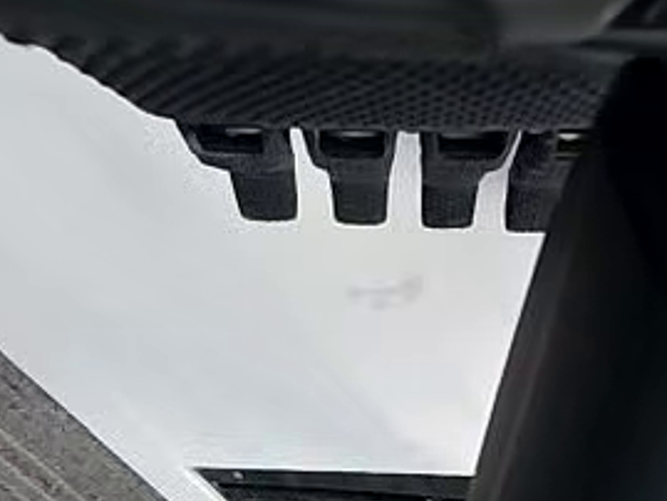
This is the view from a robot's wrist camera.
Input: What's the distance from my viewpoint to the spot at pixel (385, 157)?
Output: 5.3 inches
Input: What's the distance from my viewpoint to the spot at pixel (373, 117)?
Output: 3.3 inches
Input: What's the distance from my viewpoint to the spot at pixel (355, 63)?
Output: 2.7 inches
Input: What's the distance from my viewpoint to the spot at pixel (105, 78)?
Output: 3.0 inches
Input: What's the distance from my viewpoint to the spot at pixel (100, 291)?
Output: 16.8 inches
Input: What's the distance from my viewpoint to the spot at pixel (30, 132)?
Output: 13.6 inches
